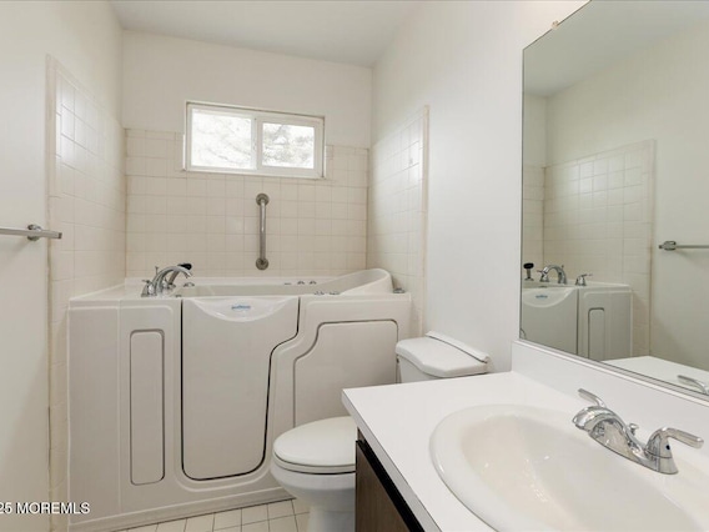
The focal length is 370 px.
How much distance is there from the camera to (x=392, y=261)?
238 centimetres

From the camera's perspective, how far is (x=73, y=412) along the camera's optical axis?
1.63m

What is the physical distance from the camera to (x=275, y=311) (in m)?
1.84

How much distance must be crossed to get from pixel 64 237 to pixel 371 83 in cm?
230

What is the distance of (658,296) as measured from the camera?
2.72 ft

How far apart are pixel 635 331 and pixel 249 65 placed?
9.23 feet

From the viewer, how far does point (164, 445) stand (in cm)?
172

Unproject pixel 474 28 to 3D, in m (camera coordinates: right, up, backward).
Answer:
(0.50, 0.98, -1.51)

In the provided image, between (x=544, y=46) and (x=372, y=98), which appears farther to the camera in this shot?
(x=372, y=98)

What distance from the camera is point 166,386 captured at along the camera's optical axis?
1720 millimetres

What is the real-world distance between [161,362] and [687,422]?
1.84 m

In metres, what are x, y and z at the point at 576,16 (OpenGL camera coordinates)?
(0.63, 0.71, -1.03)

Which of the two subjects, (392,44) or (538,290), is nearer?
(538,290)

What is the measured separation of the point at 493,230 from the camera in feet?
4.54

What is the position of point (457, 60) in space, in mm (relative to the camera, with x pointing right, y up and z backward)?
(463, 919, -1640)

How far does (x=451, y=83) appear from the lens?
1690 mm

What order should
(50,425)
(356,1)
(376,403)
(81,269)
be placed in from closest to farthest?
(376,403), (50,425), (81,269), (356,1)

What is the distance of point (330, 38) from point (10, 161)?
1958 mm

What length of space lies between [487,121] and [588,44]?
440mm

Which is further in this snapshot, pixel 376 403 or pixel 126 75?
pixel 126 75

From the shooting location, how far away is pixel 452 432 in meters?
0.74

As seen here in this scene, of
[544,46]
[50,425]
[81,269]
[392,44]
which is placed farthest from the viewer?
[392,44]

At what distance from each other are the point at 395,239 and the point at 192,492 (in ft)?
5.59
